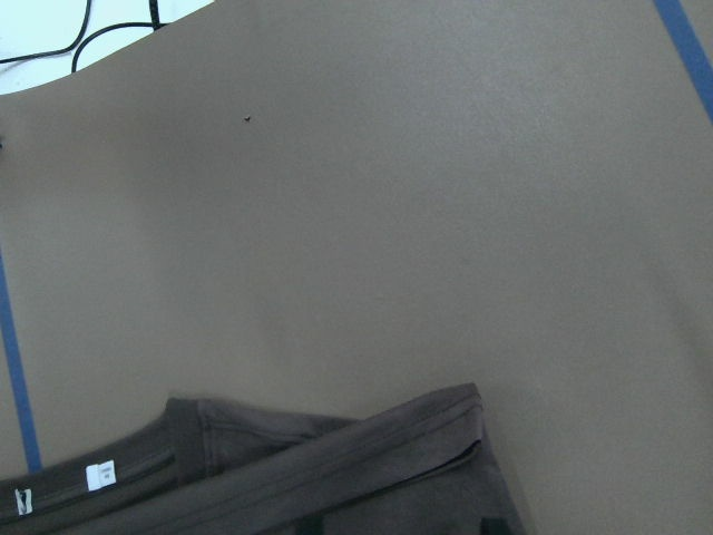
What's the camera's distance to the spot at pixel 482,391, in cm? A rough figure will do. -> 24 cm.
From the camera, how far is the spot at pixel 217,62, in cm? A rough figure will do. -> 30 cm.
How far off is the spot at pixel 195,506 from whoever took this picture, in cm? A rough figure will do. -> 27 cm.
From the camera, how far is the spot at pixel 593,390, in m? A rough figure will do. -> 0.23 m.
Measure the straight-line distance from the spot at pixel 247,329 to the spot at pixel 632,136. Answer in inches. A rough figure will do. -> 8 in.
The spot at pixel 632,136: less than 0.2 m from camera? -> Nope.
